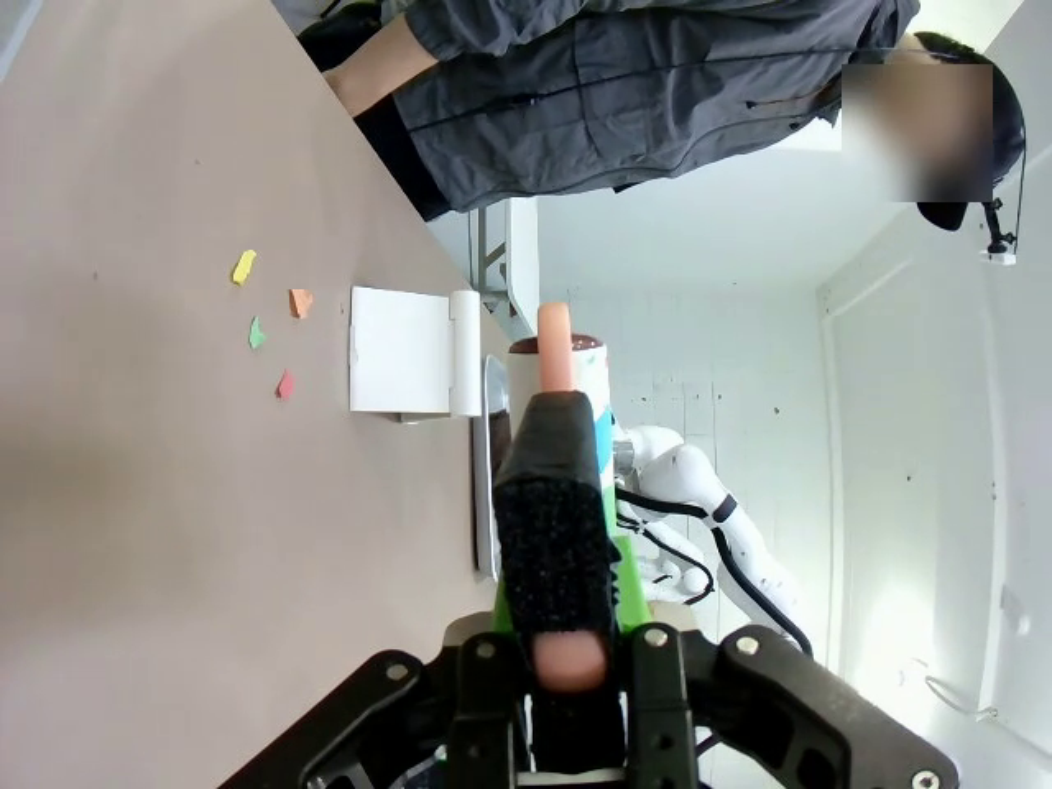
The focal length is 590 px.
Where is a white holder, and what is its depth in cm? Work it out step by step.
Position in the image: (415, 341)
Edges: (350, 353), (480, 353)
Apparent size = 480 - 350 = 130 px
Real size ≈ 10.9 cm
Distance = focal length · real size / apparent size = 590 · 10.9 / 130 = 49.5 cm
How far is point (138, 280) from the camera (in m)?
0.222
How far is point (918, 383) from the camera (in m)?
2.647
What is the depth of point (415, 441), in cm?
62.4
